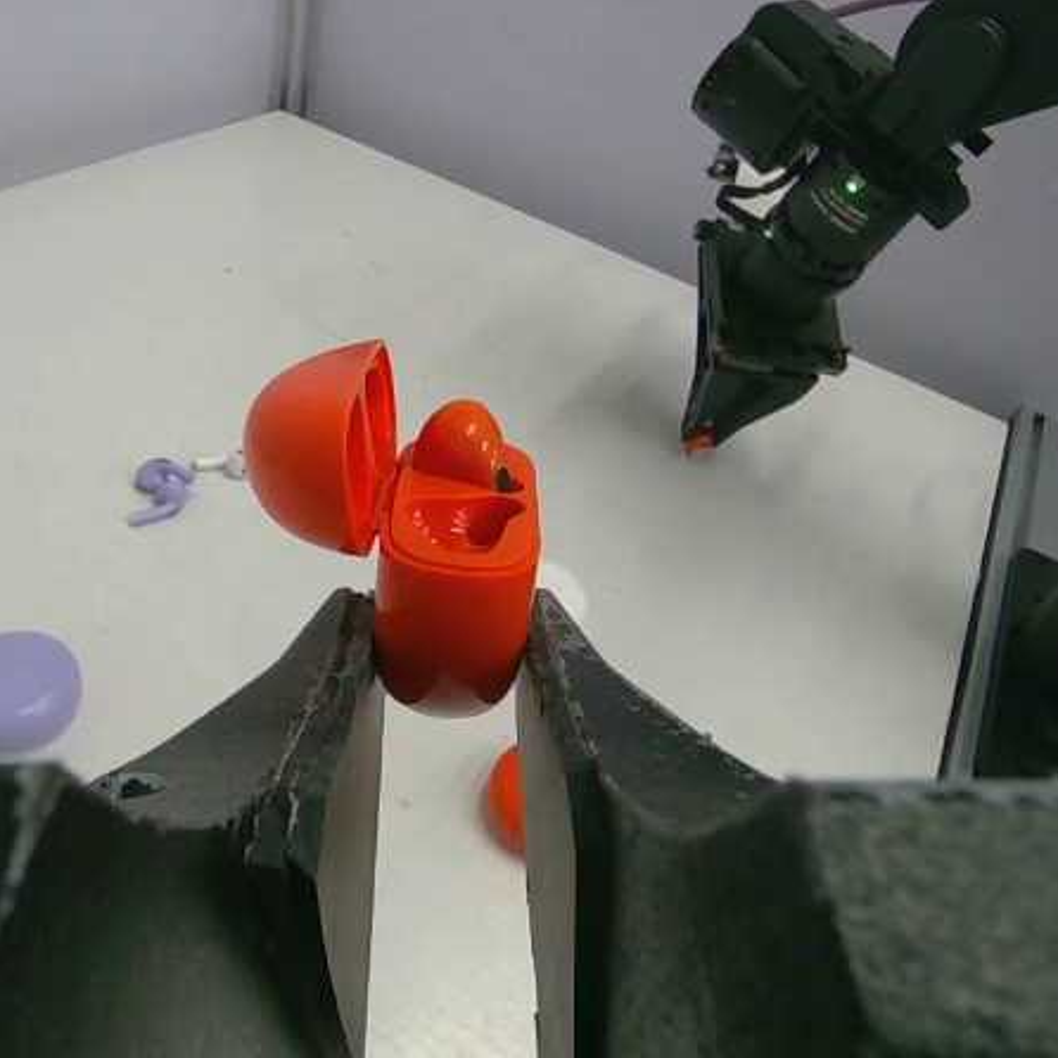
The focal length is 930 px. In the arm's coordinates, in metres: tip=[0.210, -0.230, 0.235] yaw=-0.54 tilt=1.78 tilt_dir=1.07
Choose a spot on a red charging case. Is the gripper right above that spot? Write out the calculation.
Red charging case: at (454, 506)
Going straight down, the gripper lands at: (452, 610)
Error right in the image ≈ -0.004 m
Error up in the image ≈ -0.008 m, after correcting for the viewing angle (in raw pixels, the point is above the landing spot)
Image right, in the arm's axes = (cos(yaw), sin(yaw)) = (cos(-0.54), sin(-0.54)) = (0.858, -0.514)
Image up, in the arm's axes = (-sin(yaw), cos(yaw)) = (0.514, 0.858)
Move = error right × image right + error up × image up = -0.004 × (0.858, -0.514) + (-0.008) × (0.514, 0.858) = (-0.008, -0.005) m
Goal = tip + move = (0.210, -0.230) + (-0.008, -0.005) = (0.202, -0.235) m
Length of the move = √((-0.008)² + (-0.005)²) = 0.009 m
Lined up (within 0.02 m)? 0.009 < 0.02, so yes
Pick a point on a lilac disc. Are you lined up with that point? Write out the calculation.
Lilac disc: at (10, 691)
Going straight down, the gripper lands at: (452, 610)
Error right in the image ≈ -0.138 m
Error up in the image ≈ 0.119 m, after correcting for the viewing angle (in raw pixels, the point is below the landing spot)
Image right, in the arm's axes = (cos(yaw), sin(yaw)) = (cos(-0.54), sin(-0.54)) = (0.858, -0.514)
Image up, in the arm's axes = (-sin(yaw), cos(yaw)) = (0.514, 0.858)
Move = error right × image right + error up × image up = -0.138 × (0.858, -0.514) + 0.119 × (0.514, 0.858) = (-0.057, 0.173) m
Goal = tip + move = (0.210, -0.230) + (-0.057, 0.173) = (0.153, -0.057) m
Length of the move = √((-0.057)² + 0.173²) = 0.182 m
Lined up (within 0.02 m)? 0.182 ≥ 0.02, so no
